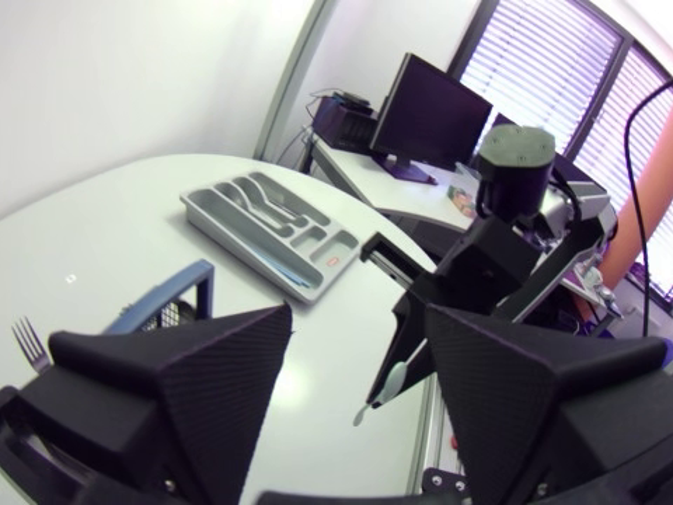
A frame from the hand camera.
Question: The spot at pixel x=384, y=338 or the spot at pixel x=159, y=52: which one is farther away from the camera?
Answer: The spot at pixel x=159, y=52 is more distant.

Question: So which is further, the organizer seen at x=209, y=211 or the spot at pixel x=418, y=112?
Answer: the spot at pixel x=418, y=112

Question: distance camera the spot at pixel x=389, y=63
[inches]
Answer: 61.1 in.

